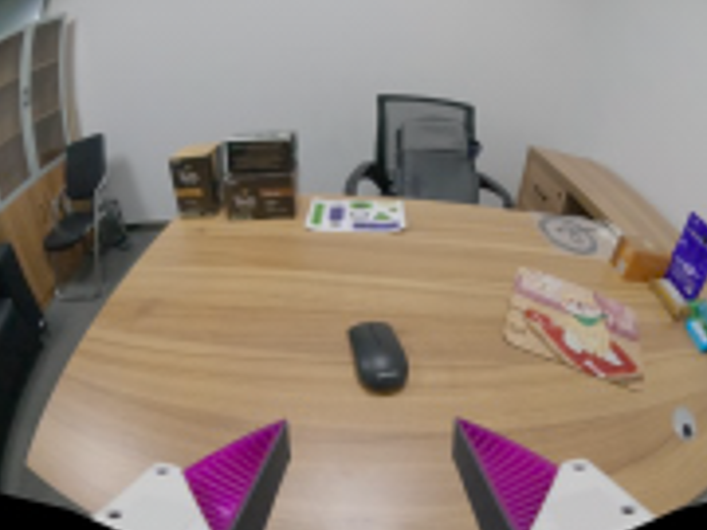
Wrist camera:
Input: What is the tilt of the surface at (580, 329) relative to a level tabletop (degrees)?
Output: 0
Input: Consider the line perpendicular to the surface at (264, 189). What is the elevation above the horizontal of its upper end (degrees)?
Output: 4
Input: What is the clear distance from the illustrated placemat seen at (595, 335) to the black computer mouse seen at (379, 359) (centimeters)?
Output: 16.2
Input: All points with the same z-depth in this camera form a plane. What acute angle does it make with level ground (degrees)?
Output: 53
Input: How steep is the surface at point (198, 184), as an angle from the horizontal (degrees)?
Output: 90
